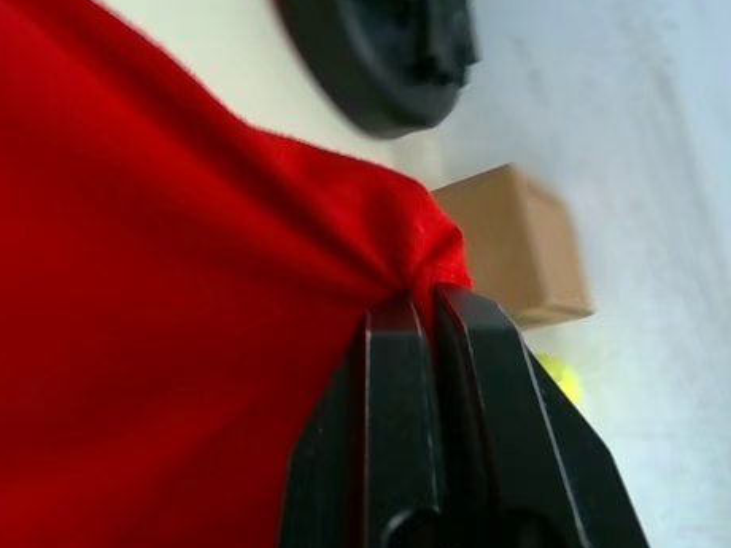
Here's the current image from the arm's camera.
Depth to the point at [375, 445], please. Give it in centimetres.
Somewhere near 6.2 cm.
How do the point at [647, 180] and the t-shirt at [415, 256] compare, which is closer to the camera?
Pretty sure it's the t-shirt at [415, 256].
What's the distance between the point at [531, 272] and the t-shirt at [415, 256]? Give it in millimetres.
~324 mm
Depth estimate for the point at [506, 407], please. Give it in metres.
Looks like 0.065 m.
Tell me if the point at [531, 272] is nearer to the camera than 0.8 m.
yes
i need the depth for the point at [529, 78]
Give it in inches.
20.7 in, roughly.
